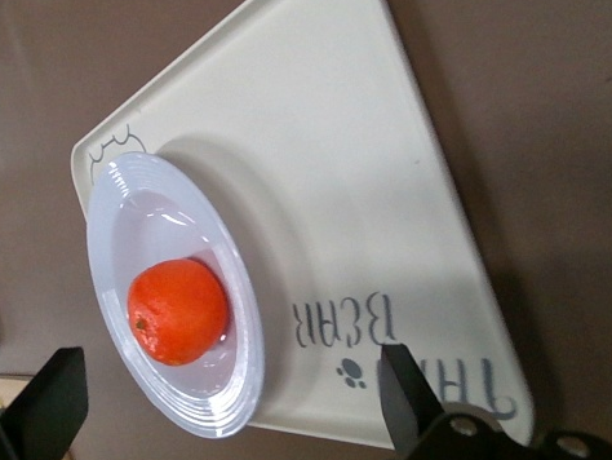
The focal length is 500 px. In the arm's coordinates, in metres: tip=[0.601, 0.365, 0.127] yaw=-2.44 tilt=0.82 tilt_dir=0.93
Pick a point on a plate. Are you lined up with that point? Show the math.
Plate: pixel (151, 217)
Going straight down, the gripper lands at: (427, 241)
Offset right in the picture: about -0.237 m
Offset up in the picture: about -0.048 m (measured in the arm's xy plane; from this camera angle, the point appears above the landing spot)
Picture right, in the arm's axes = (cos(yaw), sin(yaw)) = (cos(-2.44), sin(-2.44)) = (-0.764, -0.645)
Picture up, in the arm's axes = (-sin(yaw), cos(yaw)) = (0.645, -0.764)
Move = offset right * picture right + offset up * picture up = -0.237 * (-0.764, -0.645) + (-0.048) * (0.645, -0.764) = (0.150, 0.190) m
Target = tip + move = (0.601, 0.365) + (0.150, 0.190) = (0.751, 0.555) m
Distance to move = sqrt(0.150^2 + 0.190^2) = 0.242 m
Lined up (within 0.02 m)? 0.242 >= 0.02, so no
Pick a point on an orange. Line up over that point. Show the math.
Orange: pixel (177, 299)
Going straight down, the gripper lands at: (427, 241)
Offset right in the picture: about -0.156 m
Offset up in the picture: about -0.078 m
Picture right, in the arm's axes = (cos(yaw), sin(yaw)) = (cos(-2.44), sin(-2.44)) = (-0.764, -0.645)
Picture up, in the arm's axes = (-sin(yaw), cos(yaw)) = (0.645, -0.764)
Move = offset right * picture right + offset up * picture up = -0.156 * (-0.764, -0.645) + (-0.078) * (0.645, -0.764) = (0.069, 0.160) m
Target = tip + move = (0.601, 0.365) + (0.069, 0.160) = (0.670, 0.525) m
Distance to move = sqrt(0.069^2 + 0.160^2) = 0.174 m
Lined up before moving (within 0.02 m)? 0.174 >= 0.02, so no
